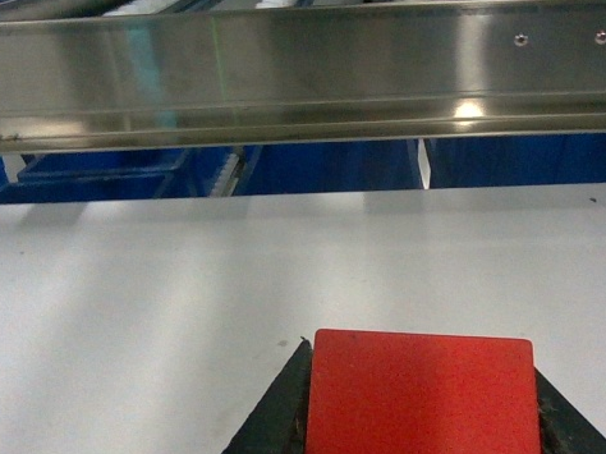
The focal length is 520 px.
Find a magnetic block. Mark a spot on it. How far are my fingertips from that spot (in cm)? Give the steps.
Where the fingertips would meet: at (407, 361), depth ≈ 10.1 cm
Magnetic block: at (422, 440), depth ≈ 7.5 cm
Forward = object depth − fingertip depth = 7.5 − 10.1 = -2.6 cm
Right of the fingertips ≈ 0.0 cm
Down from the fingertips ≈ 0.6 cm
Distance = √(forward² + right² + down²) = √((-2.6)² + 0.0² + 0.6²) = 2.7 cm
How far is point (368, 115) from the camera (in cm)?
39.7
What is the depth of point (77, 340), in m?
0.375
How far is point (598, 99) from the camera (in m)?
0.388
